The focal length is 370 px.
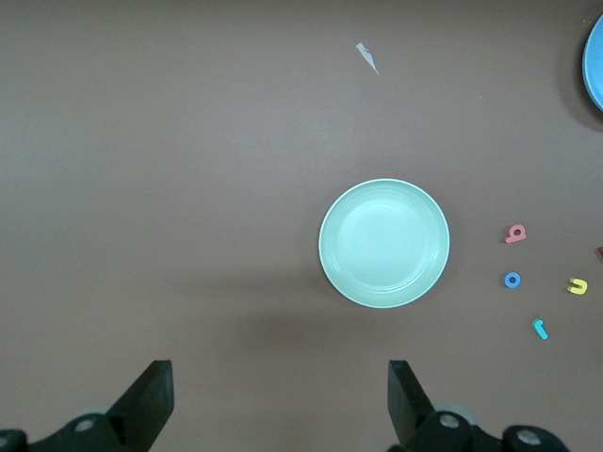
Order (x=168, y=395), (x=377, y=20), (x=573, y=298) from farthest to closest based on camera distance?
(x=573, y=298) → (x=377, y=20) → (x=168, y=395)

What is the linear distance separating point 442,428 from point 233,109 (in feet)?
1.755

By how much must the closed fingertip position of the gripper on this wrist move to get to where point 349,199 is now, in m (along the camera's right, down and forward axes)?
(0.078, -0.109, 0.388)

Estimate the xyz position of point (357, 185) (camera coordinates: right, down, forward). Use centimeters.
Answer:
(7.8, -6.5, 53.7)

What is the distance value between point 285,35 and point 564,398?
2.408ft

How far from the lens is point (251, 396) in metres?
0.600

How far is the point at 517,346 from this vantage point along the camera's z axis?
0.589m

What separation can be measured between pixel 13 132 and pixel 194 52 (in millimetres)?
308

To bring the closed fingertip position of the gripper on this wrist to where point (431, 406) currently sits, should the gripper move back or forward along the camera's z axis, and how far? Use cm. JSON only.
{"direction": "back", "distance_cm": 4.9}

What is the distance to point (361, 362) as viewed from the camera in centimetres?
59.3

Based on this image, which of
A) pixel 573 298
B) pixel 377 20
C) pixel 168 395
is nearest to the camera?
pixel 168 395

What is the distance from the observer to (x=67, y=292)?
0.585 metres

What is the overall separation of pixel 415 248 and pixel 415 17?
34.8 centimetres

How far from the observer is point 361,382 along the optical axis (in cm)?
59.6

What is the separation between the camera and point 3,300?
1.927ft

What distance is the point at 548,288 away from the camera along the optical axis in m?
0.580

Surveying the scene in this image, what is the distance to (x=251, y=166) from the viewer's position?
22.21 inches

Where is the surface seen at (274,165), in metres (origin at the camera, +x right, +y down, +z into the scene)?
(-0.046, -0.100, 0.564)

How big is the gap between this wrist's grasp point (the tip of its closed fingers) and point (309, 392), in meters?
0.480

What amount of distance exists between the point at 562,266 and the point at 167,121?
2.174ft

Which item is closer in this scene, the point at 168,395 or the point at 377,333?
the point at 168,395

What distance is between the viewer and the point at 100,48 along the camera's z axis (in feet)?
1.798

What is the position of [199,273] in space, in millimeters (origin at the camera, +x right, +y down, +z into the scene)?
(-167, 69, 581)

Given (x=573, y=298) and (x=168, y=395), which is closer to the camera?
(x=168, y=395)

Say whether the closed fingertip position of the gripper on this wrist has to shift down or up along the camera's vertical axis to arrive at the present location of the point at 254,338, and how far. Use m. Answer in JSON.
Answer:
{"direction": "down", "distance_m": 0.113}

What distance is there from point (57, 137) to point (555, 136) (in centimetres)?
77.0
